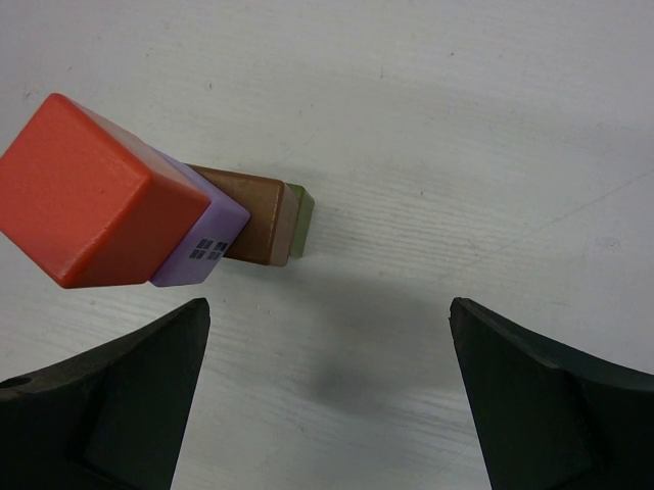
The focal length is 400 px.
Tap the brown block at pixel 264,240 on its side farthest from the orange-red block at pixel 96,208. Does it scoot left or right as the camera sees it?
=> left
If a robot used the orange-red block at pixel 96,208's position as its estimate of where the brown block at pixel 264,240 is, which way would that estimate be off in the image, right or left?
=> left
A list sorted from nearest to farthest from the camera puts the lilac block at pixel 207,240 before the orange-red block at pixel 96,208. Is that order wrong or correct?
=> wrong
